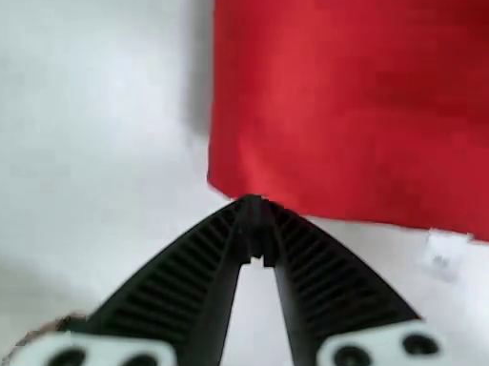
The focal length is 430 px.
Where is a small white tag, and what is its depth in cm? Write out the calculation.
Pixel: (446, 247)
Edge pixels: (425, 249), (461, 258)
Size in pixels = √((461 - 425)² + (258 - 249)²) = 37 px
Actual size ≈ 1.9 cm
Depth = focal length · actual size / size in pixels = 430 · 1.9 / 37 = 22.1 cm
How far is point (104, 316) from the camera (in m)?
0.082
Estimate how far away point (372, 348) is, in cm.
7.5
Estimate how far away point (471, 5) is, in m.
0.151
